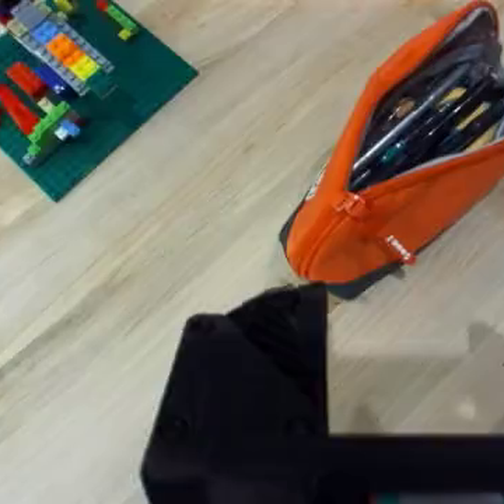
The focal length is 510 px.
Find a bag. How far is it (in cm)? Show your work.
Location: (357, 230)
Opposite edges: (358, 103), (465, 212)
Size in the image = √((465 - 358)² + (212 - 103)²) = 153 px
Physical size ≈ 10.0 cm
Distance = focal length · physical size / size in the image = 510 · 10.0 / 153 = 33.3 cm
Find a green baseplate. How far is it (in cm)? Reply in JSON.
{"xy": [153, 72], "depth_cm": 43.9}
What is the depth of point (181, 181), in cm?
41.4
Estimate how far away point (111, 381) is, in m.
0.373
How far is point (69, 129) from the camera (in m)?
0.399
